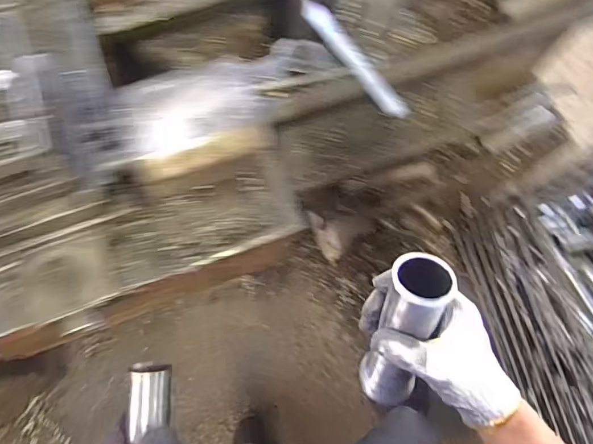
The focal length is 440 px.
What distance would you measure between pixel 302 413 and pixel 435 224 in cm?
67.7

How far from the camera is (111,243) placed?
49.7 centimetres

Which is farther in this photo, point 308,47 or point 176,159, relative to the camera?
point 308,47

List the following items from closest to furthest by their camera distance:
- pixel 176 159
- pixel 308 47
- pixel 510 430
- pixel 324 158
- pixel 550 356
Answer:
pixel 510 430
pixel 176 159
pixel 308 47
pixel 324 158
pixel 550 356

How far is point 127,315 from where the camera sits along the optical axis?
1319 mm

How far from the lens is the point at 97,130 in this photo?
1.646ft

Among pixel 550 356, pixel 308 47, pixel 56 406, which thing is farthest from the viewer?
pixel 56 406

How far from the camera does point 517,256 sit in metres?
1.070

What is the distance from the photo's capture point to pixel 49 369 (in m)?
1.250

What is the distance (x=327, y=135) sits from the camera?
670mm

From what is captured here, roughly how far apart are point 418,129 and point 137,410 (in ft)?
1.782

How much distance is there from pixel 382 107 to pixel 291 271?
0.878 metres

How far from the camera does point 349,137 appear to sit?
0.681 m

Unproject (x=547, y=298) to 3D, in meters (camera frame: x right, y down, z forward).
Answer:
(0.568, 0.172, 1.021)

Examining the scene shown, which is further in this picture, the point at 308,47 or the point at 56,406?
the point at 56,406

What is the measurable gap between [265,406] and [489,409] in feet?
3.382

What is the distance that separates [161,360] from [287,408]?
1.306ft

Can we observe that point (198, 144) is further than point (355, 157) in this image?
No

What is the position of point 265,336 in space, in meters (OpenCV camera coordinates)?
(-0.097, 0.345, 1.345)

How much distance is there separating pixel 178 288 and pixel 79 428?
47.9cm

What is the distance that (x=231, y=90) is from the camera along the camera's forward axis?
0.458 m

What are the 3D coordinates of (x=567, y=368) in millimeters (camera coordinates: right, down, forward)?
(593, 320, 996)

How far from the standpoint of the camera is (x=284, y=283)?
139.1 centimetres
